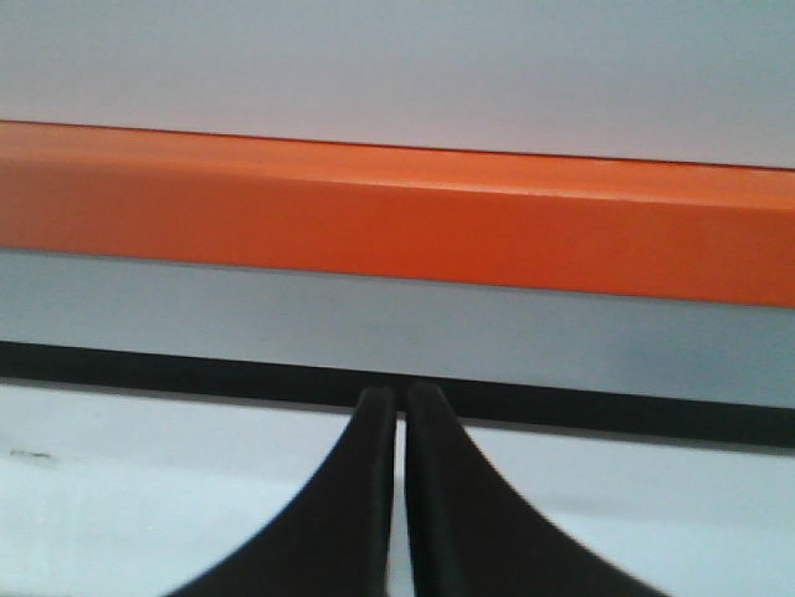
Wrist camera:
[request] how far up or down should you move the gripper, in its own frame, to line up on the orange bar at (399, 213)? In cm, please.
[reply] up by 3.1
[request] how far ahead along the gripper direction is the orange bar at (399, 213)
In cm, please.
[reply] 4.8
